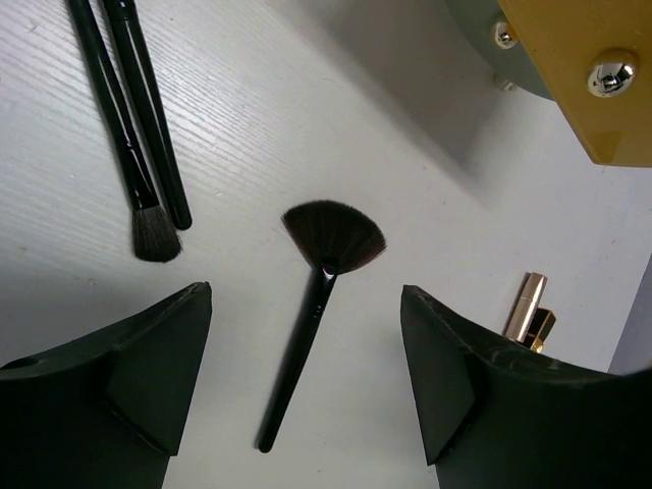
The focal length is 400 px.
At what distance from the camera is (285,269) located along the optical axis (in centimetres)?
27.8

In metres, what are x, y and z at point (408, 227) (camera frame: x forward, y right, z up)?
(0.336, 0.075, 0.017)

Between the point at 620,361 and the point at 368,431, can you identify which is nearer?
the point at 368,431

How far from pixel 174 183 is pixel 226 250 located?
0.053 meters

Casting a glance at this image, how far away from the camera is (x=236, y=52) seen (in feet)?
0.761

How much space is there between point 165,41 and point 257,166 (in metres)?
0.084

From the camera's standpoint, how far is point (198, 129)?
228 millimetres

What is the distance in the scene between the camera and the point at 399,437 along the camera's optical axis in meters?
0.385

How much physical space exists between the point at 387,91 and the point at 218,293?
0.627 ft

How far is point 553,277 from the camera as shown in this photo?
497mm

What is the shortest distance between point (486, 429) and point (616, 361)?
0.805 metres

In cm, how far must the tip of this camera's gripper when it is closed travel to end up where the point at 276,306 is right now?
13.4

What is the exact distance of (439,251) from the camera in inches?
14.35

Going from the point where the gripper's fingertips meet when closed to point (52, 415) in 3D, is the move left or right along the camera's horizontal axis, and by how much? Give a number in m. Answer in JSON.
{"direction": "left", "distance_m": 0.037}

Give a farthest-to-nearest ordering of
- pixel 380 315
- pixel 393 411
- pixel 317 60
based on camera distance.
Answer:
1. pixel 393 411
2. pixel 380 315
3. pixel 317 60

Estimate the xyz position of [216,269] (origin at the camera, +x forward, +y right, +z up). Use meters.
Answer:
(0.250, -0.064, -0.013)

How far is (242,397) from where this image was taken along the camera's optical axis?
27.9 cm

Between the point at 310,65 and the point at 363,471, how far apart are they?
1.126 ft

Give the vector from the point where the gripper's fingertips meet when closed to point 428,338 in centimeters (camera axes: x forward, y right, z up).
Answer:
(-3.9, 3.6, -0.8)

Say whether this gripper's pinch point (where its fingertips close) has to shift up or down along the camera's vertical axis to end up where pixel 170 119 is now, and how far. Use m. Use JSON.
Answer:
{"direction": "up", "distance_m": 0.088}

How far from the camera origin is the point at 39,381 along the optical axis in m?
0.060

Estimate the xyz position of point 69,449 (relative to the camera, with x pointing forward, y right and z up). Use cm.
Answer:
(6.9, -4.4, -3.5)

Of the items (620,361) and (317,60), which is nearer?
(317,60)

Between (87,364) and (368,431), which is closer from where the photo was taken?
(87,364)

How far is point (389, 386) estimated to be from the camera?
362mm

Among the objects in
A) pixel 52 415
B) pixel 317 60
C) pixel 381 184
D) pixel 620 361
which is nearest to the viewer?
pixel 52 415

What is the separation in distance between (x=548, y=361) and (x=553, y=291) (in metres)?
0.495
